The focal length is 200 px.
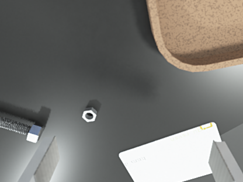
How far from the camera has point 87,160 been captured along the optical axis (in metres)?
0.189

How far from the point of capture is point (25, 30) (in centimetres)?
13.8

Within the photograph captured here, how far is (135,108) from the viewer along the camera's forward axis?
0.162 metres

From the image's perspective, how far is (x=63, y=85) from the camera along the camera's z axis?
0.512 feet

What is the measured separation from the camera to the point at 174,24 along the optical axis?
12.8 cm

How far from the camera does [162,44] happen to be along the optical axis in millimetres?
120

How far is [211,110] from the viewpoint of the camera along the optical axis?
0.524 ft

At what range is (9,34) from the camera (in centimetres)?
14.0

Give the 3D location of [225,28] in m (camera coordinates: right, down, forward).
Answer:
(0.068, -0.041, 0.127)

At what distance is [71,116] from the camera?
0.553 feet

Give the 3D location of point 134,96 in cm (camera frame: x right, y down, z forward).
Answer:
(1.0, 0.3, 15.7)

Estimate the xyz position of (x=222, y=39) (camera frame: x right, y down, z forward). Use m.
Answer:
(0.067, -0.034, 0.131)
